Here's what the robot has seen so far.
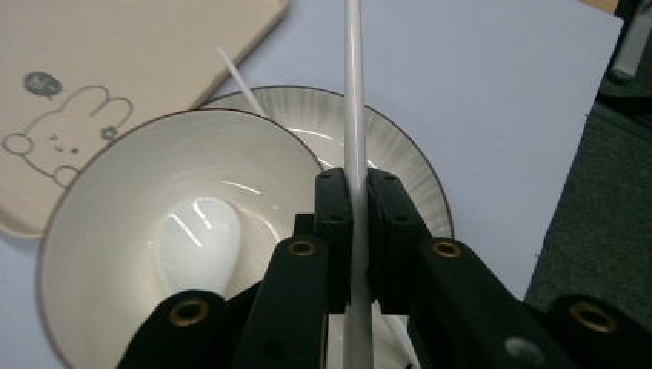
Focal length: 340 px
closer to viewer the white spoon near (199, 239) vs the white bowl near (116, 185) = the white bowl
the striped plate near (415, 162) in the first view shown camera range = 191 mm
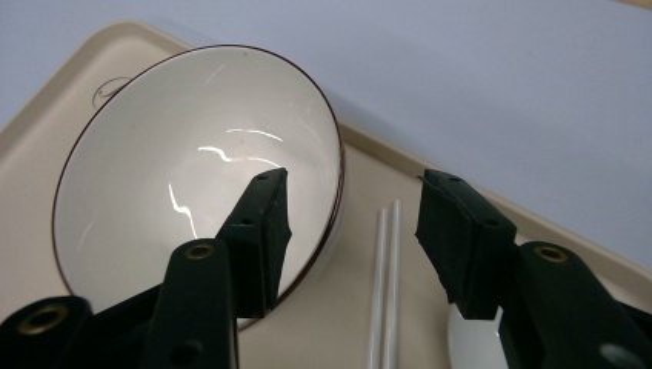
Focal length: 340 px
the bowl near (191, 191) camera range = 174 mm
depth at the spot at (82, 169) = 137 mm
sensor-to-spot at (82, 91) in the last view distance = 241 mm
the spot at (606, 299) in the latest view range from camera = 56 mm
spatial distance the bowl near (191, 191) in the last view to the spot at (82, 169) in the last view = 49 mm
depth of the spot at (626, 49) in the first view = 1035 mm
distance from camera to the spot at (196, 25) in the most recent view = 242 mm
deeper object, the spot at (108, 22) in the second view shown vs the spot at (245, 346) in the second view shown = the spot at (108, 22) in the second view shown
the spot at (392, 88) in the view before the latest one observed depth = 251 mm
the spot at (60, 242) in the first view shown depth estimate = 130 mm
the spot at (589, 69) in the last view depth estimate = 173 mm
